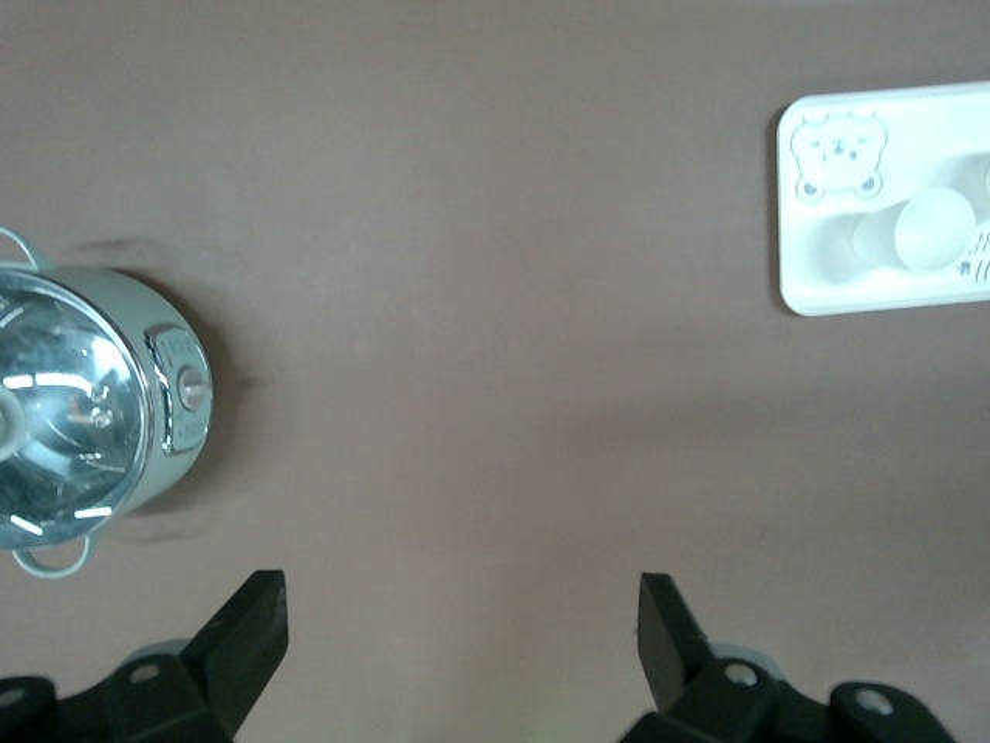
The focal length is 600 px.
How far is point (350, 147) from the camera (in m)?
0.606
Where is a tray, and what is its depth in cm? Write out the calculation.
Position in the image: (805, 256)
Endpoints: (881, 92), (887, 308)
Size in the image = sqrt((887 - 881)^2 + (308 - 92)^2) = 216 px
True size: about 22.4 cm
Depth = focal length * true size / size in the image = 600 * 22.4 / 216 = 62.2 cm
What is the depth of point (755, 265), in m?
0.638
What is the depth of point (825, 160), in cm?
62.2
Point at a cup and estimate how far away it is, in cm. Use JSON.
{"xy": [928, 232], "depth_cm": 57.2}
